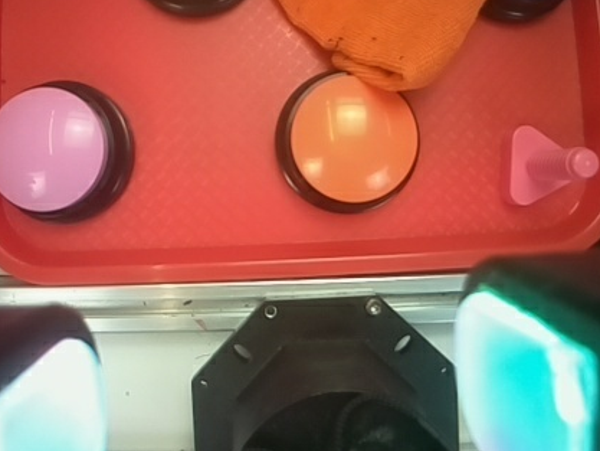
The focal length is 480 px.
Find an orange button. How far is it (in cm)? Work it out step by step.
Pixel: (350, 140)
Edges: (279, 118), (411, 172)
Size in the image = sqrt((411 - 279)^2 + (172 - 118)^2) = 143 px
Real size: about 8.0 cm
Distance = focal length * real size / size in the image = 480 * 8.0 / 143 = 26.9 cm
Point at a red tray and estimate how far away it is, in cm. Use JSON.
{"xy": [35, 229], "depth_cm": 28.7}
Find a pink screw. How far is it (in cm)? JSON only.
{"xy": [543, 164], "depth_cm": 26.7}
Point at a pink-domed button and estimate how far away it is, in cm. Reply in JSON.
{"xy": [52, 149], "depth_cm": 25.8}
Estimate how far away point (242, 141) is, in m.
0.293
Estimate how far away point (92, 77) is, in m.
0.294
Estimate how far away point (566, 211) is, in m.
0.296
